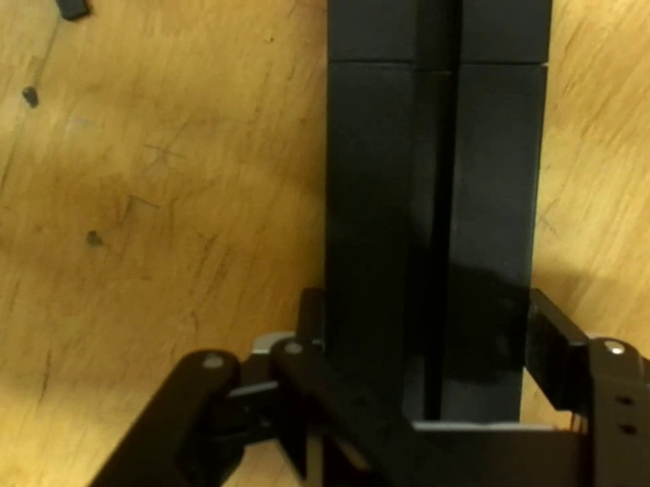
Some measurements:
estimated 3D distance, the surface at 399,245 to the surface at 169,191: 7.6 centimeters
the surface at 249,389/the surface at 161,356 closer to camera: the surface at 249,389
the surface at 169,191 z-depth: 16.1 centimeters
